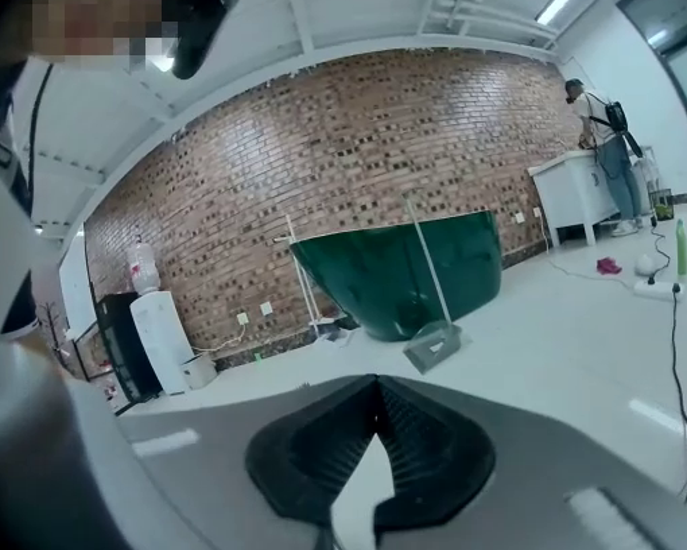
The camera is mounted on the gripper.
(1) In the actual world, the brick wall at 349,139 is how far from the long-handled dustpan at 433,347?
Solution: about 1.62 metres
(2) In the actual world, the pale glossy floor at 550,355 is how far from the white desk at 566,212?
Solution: about 1.68 metres
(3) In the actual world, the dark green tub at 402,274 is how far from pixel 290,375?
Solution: about 0.86 metres
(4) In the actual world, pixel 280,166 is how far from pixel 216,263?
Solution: about 0.96 metres
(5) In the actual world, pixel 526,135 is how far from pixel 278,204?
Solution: about 2.51 metres
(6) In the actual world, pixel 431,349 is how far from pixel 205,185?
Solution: about 2.12 metres
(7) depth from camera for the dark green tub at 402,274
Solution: about 0.90 metres
